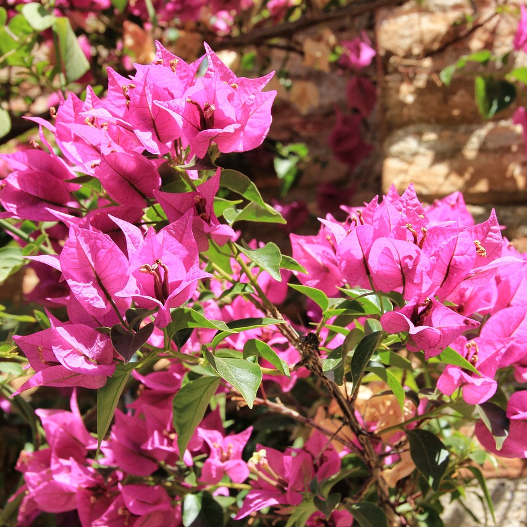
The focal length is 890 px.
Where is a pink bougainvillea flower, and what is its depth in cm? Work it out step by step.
Pixel: (162, 267)
Opposite edges: (157, 326), (165, 227)
Size in pixels = sqrt((165 - 157)**2 + (326 - 227)**2) = 99 px
Real size ~ 4.2 cm
Distance = focal length * real size / size in pixels = 890 * 4.2 / 99 = 37.8 cm
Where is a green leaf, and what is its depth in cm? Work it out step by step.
Pixel: (110, 400)
Opposite edges: (96, 456), (124, 365)
Size in pixels = sqrt((124 - 96)**2 + (456 - 365)**2) = 95 px
Real size ~ 4.0 cm
Distance = focal length * real size / size in pixels = 890 * 4.0 / 95 = 37.5 cm
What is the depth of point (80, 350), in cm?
36.5
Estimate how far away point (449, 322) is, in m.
0.386
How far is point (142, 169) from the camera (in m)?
0.410
